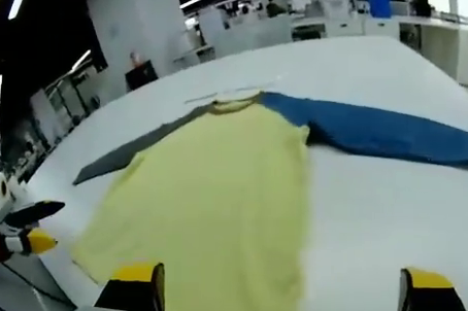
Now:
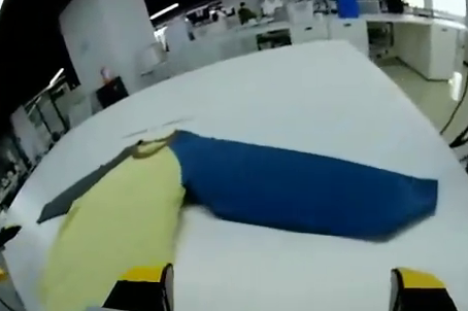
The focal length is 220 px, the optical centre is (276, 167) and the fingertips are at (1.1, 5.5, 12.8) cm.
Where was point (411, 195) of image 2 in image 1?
out of view
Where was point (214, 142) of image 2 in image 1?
[311, 101]
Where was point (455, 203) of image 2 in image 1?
out of view
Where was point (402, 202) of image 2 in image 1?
out of view
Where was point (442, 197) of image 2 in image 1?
out of view
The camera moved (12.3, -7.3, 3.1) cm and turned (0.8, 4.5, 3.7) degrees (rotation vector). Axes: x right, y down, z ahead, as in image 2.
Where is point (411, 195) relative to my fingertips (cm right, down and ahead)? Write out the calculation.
Match in image 1: out of view, so can't triangulate
Depth ≈ 18.5 cm
Right of the camera ≈ 13.2 cm
Down from the camera ≈ 2.7 cm
From the fingertips = (right, down, depth) - fingertips = (13.2, 2.7, 18.5) - (1.1, 5.5, 12.8) = (12.1, -2.8, 5.7) cm
Is that point where the fingertips would close? no
